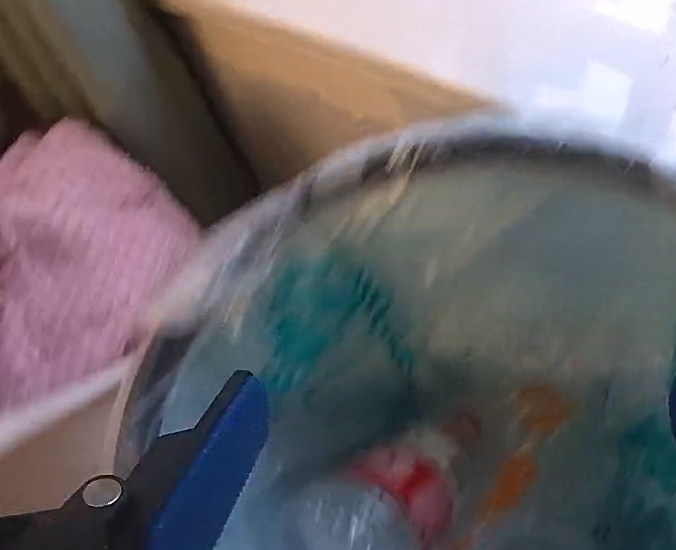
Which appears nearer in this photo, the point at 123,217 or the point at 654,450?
the point at 654,450

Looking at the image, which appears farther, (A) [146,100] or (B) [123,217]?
(A) [146,100]

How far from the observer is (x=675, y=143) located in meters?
0.287

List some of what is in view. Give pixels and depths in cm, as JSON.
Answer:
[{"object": "red label", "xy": [426, 493], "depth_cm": 26.7}, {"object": "white windowsill", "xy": [528, 14], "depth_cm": 36.2}]

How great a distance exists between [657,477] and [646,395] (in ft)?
0.156

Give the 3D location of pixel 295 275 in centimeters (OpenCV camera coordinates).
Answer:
(-1.6, 0.0, 20.6)

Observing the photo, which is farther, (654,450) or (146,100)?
(146,100)

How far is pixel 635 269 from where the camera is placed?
0.195 metres

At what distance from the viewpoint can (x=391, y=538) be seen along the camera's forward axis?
0.783ft

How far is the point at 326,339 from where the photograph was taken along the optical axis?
234mm

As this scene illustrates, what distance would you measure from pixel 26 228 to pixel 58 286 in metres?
0.047

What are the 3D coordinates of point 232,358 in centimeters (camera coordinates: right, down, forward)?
(-4.0, 3.1, 20.5)

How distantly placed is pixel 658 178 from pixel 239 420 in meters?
0.155

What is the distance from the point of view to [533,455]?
10.60 inches

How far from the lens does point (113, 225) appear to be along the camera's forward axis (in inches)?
16.77

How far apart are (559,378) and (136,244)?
33.1 centimetres

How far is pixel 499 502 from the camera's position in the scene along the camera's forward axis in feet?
0.872

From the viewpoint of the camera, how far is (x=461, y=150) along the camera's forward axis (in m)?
0.193
